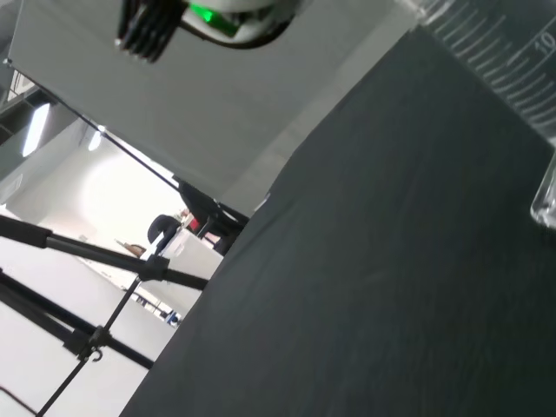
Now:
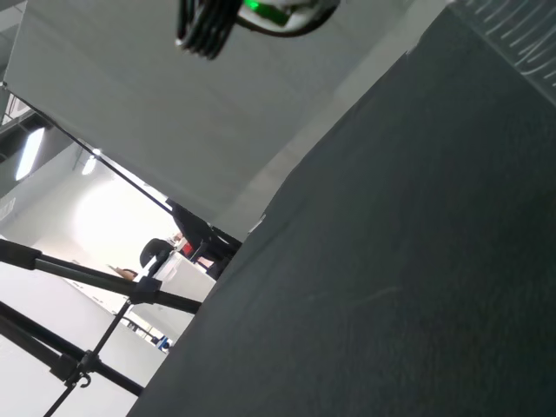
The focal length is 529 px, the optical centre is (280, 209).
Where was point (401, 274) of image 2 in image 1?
[396, 261]
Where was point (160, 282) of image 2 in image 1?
[168, 260]
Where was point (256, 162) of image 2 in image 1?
[261, 139]
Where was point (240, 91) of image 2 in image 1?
[244, 67]
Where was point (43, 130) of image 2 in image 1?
[48, 106]
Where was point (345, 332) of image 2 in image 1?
[342, 314]
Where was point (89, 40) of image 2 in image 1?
[93, 16]
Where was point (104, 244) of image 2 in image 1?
[112, 220]
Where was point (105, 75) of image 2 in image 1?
[109, 52]
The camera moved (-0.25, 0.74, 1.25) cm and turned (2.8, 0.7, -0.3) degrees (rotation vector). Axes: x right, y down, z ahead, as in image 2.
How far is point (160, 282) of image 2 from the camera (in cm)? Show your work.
In image 1: (168, 260)
Lens distortion: small
With the camera's turn undone = (168, 260) rotated by (-2.8, -0.7, 0.3) degrees = (160, 286)
Shift in y = 286 − 282 = 4 px, too small to triangulate
Depth ≈ 77.8 cm
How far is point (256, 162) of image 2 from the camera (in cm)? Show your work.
In image 1: (261, 139)
Lens distortion: small
With the camera's turn undone = (261, 139) rotated by (-2.8, -0.7, 0.3) degrees = (255, 165)
Shift in y = 165 − 162 = 3 px, too small to triangulate
Depth ≈ 176.0 cm
